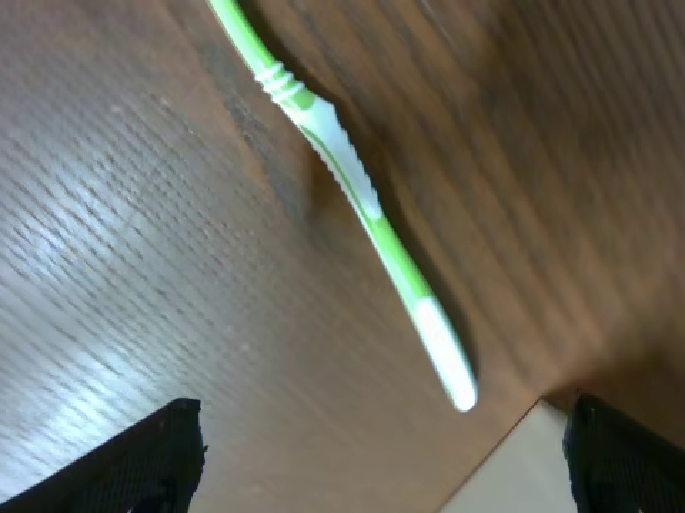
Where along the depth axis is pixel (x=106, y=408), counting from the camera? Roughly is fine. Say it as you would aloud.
Sixteen centimetres

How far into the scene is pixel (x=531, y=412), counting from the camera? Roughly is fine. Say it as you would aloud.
Eighteen centimetres

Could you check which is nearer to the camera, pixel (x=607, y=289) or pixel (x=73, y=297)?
Pixel (x=73, y=297)

